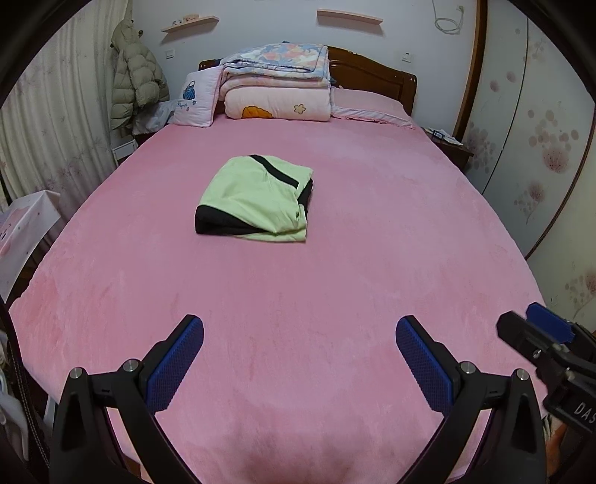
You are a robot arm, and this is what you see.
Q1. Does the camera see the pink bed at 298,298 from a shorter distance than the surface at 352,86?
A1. Yes.

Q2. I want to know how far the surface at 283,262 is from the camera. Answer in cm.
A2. 46.7

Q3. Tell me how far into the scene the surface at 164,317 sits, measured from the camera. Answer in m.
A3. 0.364

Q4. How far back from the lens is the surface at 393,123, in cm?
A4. 131.5

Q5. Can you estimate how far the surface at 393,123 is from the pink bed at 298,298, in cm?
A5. 150.2

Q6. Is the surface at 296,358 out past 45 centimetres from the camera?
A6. No.

